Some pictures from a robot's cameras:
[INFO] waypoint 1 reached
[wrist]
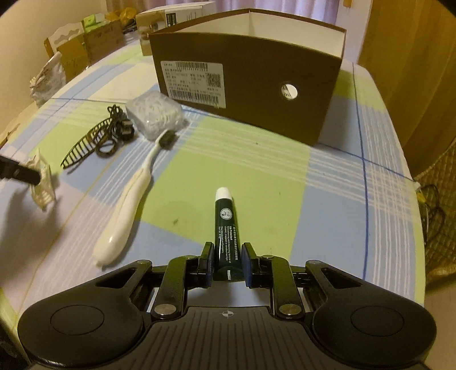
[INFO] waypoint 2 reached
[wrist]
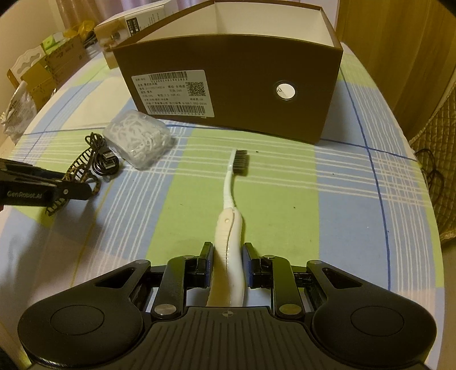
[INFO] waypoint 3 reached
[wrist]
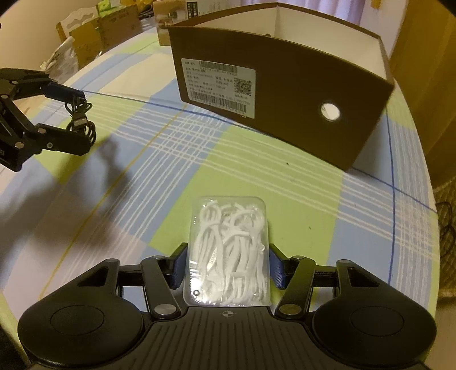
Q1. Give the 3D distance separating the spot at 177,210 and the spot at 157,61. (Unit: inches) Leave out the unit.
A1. 14.7

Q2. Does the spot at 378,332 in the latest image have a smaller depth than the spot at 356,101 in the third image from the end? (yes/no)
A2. yes

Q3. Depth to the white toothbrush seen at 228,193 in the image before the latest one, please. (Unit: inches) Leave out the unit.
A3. 7.8

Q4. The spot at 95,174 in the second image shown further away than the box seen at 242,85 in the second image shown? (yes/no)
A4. yes

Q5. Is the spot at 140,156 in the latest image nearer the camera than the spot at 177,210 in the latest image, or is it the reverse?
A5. spot at 177,210 in the latest image

